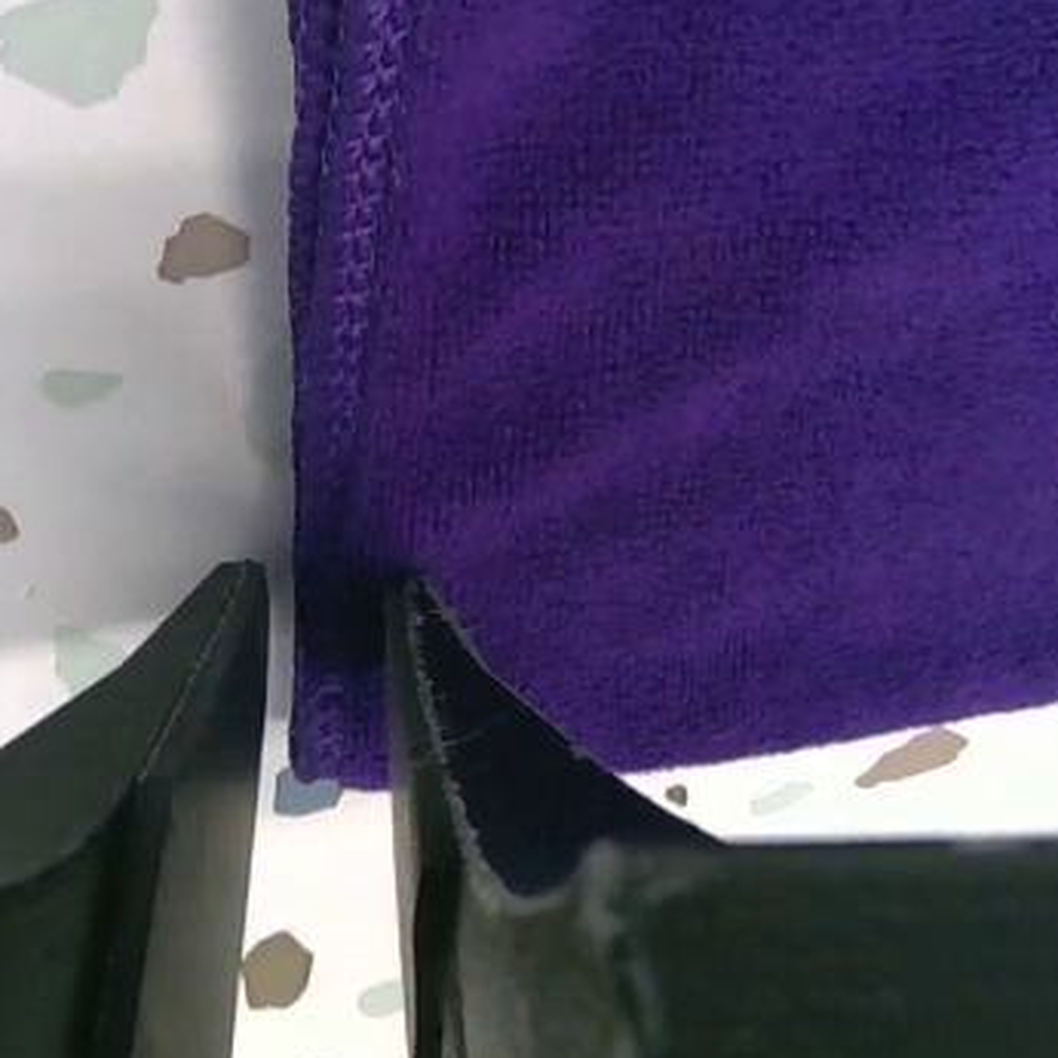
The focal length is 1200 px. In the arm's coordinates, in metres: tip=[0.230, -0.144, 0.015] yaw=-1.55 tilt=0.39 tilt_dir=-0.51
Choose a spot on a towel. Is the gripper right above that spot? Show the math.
Towel: at (820, 259)
Spot straight below the gripper: (321, 590)
Offset right in the image: about 0.060 m
Offset up in the image: about 0.040 m
Image right, in the arm's axes = (cos(yaw), sin(yaw)) = (cos(-1.55), sin(-1.55)) = (0.021, -1.000)
Image up, in the arm's axes = (-sin(yaw), cos(yaw)) = (1.000, 0.021)
Move = offset right * image right + offset up * image up = 0.060 * (0.021, -1.000) + 0.040 * (1.000, 0.021) = (0.041, -0.059) m
New position = tip + move = (0.230, -0.144) + (0.041, -0.059) = (0.271, -0.203) m
Length of the move = sqrt(0.041^2 + (-0.059)^2) = 0.072 m
Lined up (within 0.02 m)? 0.072 >= 0.02, so no
